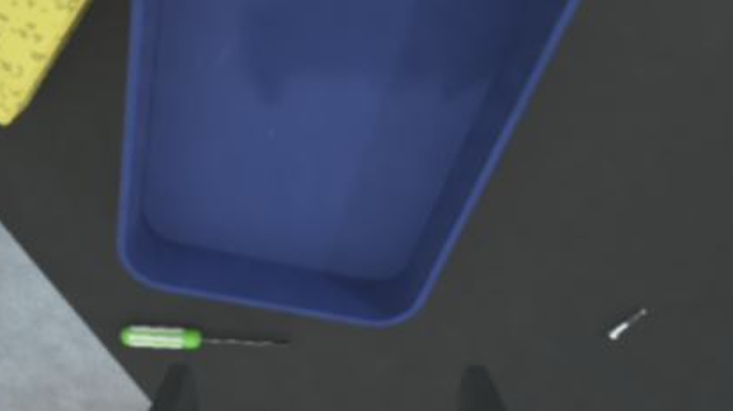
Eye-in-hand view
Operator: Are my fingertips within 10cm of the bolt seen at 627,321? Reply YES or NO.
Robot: NO
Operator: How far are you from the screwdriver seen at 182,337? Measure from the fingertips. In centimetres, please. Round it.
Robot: 20cm
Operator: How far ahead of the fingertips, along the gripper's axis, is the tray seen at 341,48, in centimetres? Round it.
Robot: 14cm
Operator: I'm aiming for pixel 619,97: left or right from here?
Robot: Right
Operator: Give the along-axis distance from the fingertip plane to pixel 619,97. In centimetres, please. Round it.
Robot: 15cm
